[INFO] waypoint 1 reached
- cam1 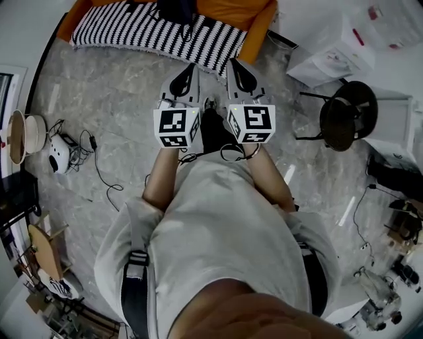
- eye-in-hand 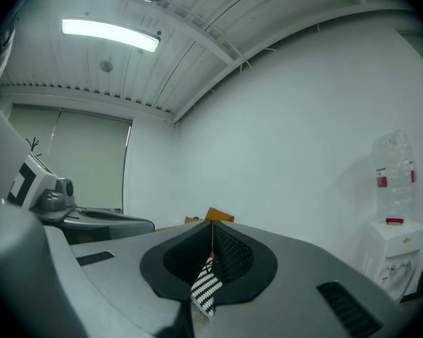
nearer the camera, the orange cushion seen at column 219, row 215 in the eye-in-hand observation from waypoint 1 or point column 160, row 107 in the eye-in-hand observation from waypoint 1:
the orange cushion seen at column 219, row 215 in the eye-in-hand observation from waypoint 1
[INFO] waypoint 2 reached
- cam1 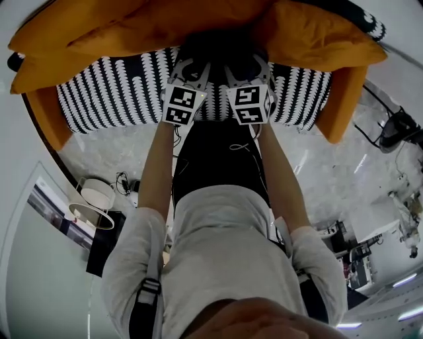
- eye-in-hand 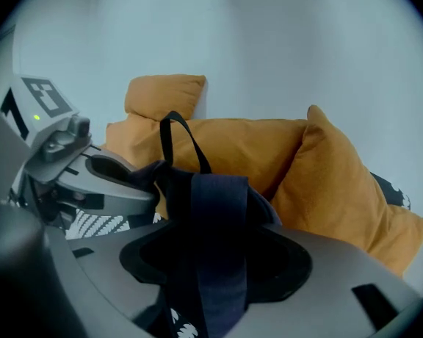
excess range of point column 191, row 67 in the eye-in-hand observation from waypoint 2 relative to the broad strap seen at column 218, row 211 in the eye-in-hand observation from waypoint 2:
0.2 m
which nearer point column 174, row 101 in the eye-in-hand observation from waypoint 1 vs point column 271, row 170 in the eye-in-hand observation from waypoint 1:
point column 271, row 170 in the eye-in-hand observation from waypoint 1
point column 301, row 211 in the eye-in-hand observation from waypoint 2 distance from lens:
0.1 m
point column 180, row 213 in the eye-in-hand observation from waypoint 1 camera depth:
2.1 m
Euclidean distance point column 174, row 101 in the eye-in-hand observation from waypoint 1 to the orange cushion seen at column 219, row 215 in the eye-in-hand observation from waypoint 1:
2.3 m
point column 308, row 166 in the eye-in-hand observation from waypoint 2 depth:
0.1 m
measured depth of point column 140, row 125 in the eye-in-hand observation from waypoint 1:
2.0 m
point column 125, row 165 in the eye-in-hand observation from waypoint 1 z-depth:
1.8 m
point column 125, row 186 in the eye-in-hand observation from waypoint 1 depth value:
1.7 m
